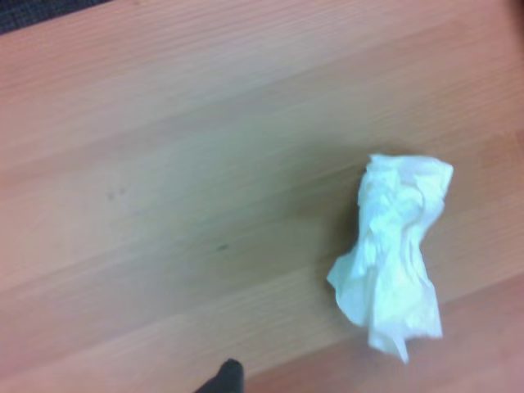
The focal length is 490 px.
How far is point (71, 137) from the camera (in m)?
0.232
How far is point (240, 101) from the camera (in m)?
0.241
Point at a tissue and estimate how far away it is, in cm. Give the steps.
Pixel: (396, 253)
Edge pixels: (381, 350), (395, 156)
Span in the image = √((395 - 381)² + (350 - 156)²) = 195 px
Real span ≈ 8.9 cm
Depth = focal length × real span / span in the image = 490 × 8.9 / 195 = 22.4 cm
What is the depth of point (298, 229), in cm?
24.6
